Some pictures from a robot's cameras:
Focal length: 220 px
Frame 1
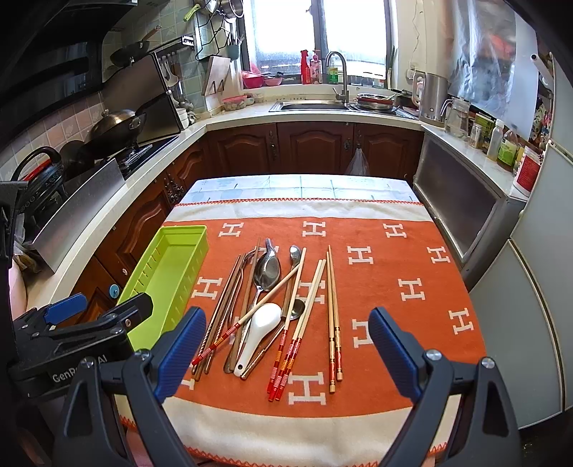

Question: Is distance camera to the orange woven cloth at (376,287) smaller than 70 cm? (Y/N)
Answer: Y

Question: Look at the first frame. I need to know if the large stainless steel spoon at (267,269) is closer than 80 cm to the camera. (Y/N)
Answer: Y

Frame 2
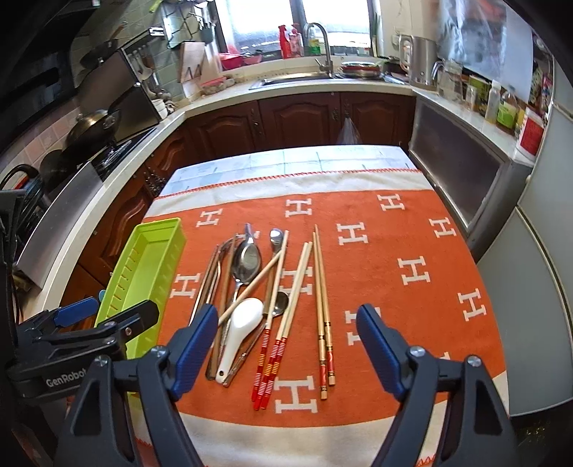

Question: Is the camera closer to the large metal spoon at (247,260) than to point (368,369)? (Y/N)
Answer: N

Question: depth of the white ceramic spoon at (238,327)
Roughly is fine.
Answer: 25 cm

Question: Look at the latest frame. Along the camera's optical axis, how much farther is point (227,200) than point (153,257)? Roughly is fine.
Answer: 7 cm

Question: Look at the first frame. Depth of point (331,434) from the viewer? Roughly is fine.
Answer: 19 cm

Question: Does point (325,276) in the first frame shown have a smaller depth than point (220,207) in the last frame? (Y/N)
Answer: Y

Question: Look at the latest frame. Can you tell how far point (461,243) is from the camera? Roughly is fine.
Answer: 29 cm

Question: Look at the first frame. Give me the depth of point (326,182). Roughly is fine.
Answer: 58 cm

